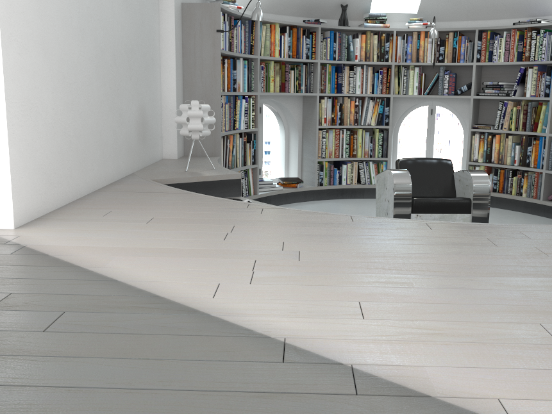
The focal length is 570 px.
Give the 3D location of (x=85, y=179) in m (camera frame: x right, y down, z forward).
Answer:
(-1.08, -0.16, 3.26)

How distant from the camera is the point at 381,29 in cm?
664

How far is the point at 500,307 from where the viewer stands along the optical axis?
163 cm

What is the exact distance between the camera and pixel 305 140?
694cm

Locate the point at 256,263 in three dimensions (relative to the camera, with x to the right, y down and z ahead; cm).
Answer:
(-7, 20, 202)

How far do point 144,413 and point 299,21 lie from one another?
6205 mm

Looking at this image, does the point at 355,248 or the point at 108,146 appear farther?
the point at 108,146

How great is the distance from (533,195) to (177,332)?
572 centimetres

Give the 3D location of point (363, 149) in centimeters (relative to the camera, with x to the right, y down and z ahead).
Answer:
(107, -71, 696)

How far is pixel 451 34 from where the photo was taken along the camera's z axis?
21.4 feet

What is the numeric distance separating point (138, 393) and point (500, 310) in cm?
102

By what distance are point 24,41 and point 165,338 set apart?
174 cm

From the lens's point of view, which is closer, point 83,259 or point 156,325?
point 156,325

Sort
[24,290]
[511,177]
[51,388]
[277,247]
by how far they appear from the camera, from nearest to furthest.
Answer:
[51,388]
[24,290]
[277,247]
[511,177]

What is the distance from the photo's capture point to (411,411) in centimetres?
110

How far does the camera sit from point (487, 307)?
5.33 ft

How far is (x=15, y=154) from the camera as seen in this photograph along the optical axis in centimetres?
247

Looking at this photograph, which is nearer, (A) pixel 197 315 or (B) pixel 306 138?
(A) pixel 197 315

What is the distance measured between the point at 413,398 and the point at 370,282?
70cm

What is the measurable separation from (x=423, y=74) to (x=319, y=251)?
16.9ft

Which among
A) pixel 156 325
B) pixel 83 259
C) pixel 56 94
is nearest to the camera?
pixel 156 325

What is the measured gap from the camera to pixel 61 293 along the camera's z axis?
1713 millimetres

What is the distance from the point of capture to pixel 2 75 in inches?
92.4
